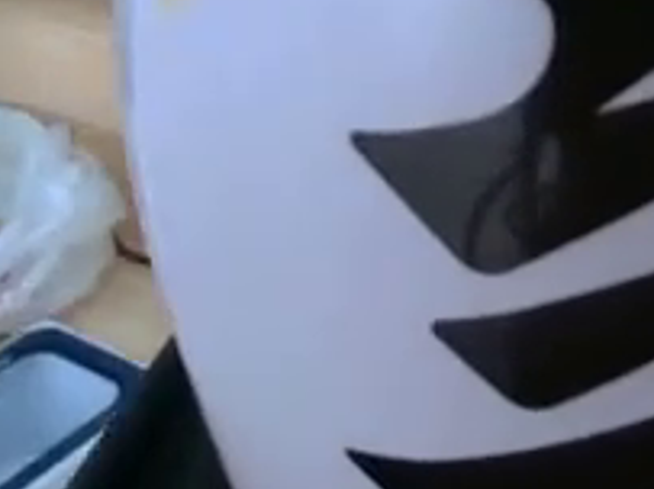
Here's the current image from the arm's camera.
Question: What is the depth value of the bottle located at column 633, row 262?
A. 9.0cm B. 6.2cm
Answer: B. 6.2cm

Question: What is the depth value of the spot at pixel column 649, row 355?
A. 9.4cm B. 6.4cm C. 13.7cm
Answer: B. 6.4cm

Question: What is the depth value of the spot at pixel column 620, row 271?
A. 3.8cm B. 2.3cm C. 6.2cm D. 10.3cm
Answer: C. 6.2cm

